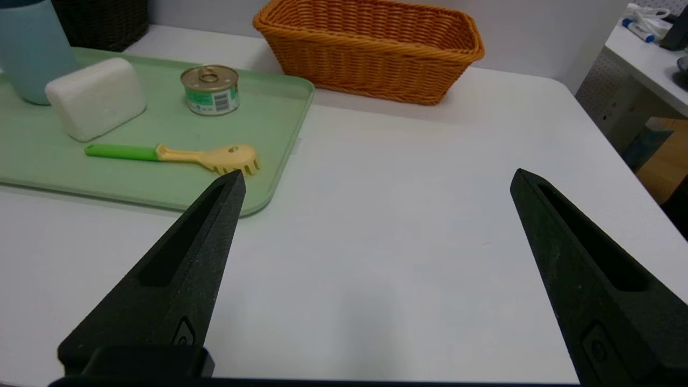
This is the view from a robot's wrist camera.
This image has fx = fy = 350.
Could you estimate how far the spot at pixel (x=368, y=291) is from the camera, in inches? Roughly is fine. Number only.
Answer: 10
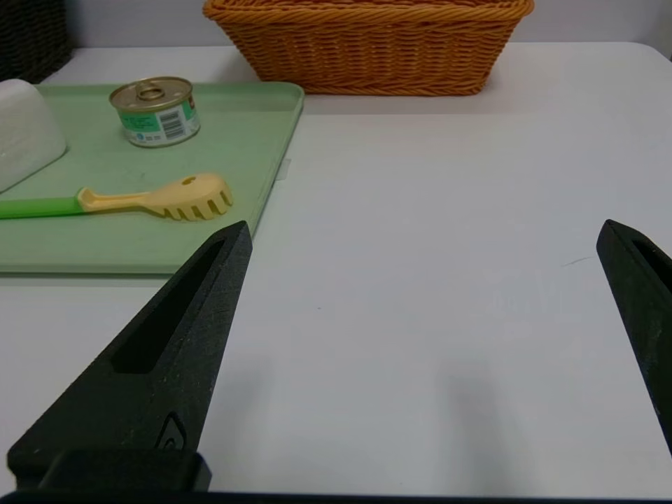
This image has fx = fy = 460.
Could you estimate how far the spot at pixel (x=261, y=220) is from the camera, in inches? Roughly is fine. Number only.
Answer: 12
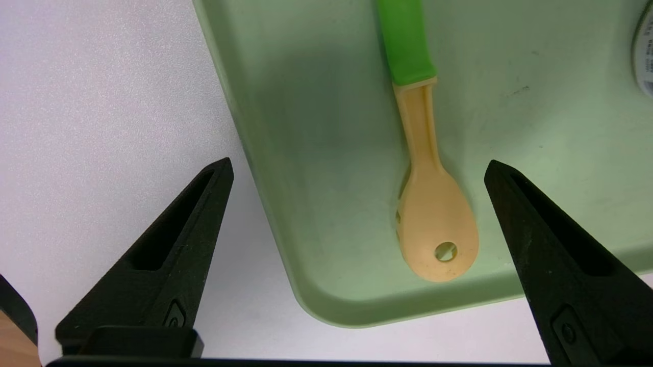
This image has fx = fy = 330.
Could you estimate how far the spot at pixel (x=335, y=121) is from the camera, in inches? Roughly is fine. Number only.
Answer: 5
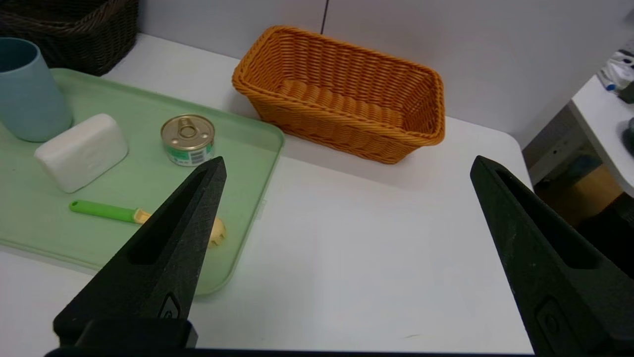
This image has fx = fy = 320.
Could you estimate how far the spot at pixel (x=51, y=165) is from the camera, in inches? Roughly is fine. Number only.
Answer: 13
